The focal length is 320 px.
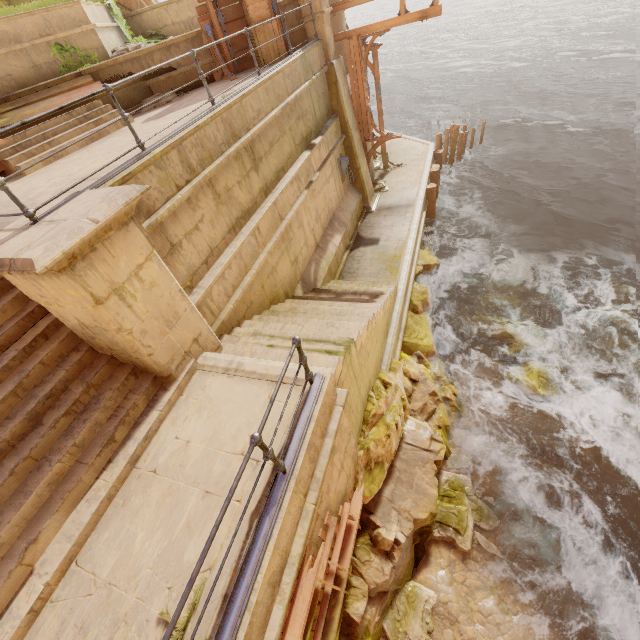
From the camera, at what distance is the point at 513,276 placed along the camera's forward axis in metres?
11.8

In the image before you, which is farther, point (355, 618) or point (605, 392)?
point (605, 392)

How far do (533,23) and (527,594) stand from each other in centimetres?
6018

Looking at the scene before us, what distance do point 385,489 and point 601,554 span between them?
176 inches

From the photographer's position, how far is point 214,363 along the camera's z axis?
16.6ft

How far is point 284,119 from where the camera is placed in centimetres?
852

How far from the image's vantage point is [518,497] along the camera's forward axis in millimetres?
7219

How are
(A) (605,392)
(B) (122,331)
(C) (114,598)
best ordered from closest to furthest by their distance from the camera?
(C) (114,598) → (B) (122,331) → (A) (605,392)

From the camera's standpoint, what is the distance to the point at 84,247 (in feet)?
11.4

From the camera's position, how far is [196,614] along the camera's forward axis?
9.75 ft

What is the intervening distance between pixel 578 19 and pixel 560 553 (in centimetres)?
5585

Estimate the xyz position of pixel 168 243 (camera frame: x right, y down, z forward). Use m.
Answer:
(-2.53, -1.28, 5.34)

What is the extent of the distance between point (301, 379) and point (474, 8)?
286ft

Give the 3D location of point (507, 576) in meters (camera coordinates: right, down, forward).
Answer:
(3.71, 5.08, 6.34)

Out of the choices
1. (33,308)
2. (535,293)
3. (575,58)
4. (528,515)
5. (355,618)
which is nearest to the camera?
(33,308)

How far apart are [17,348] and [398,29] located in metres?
87.4

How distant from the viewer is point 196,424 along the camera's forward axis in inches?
173

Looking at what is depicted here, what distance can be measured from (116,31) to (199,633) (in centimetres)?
1689

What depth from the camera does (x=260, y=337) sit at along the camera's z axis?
6.33 metres

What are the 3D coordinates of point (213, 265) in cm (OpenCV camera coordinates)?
(-211, -108, 634)

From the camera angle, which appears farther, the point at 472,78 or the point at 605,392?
the point at 472,78

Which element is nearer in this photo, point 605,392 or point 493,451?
point 493,451

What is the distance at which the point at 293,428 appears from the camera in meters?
3.98
